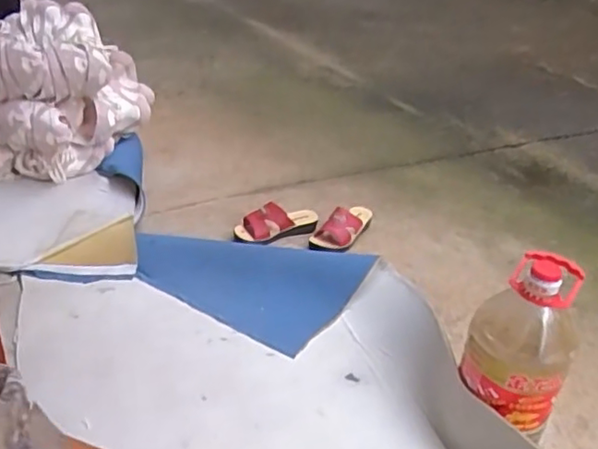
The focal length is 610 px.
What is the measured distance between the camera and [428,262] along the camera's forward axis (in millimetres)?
1493

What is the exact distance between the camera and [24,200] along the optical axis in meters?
1.559

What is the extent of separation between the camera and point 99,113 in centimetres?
161.9

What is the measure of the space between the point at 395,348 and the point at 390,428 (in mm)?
167

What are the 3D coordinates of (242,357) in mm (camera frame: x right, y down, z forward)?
(-108, 253, 1155)

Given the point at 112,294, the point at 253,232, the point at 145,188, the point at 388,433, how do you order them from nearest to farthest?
the point at 388,433
the point at 112,294
the point at 253,232
the point at 145,188

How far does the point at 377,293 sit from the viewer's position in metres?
1.273

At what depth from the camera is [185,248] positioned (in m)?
1.374

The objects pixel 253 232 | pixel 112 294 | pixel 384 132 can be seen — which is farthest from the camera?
pixel 384 132

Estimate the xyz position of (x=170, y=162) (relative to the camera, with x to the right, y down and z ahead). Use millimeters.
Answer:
(-372, -180, 1749)

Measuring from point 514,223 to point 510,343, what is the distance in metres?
0.842

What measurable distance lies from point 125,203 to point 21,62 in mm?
410

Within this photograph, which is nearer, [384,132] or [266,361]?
[266,361]

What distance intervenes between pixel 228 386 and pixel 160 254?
1.256 feet

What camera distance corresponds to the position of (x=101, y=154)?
1.633 metres

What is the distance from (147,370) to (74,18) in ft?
3.343

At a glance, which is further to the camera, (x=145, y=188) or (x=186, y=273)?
(x=145, y=188)

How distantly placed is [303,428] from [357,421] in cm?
9.4

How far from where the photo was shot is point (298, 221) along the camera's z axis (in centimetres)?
153.2

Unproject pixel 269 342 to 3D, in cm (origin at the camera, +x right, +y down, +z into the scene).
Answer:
(-5.9, 23.2, 120.1)

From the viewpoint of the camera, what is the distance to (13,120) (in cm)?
149.5

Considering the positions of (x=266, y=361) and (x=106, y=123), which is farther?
(x=106, y=123)

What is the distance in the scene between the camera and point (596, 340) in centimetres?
129.6
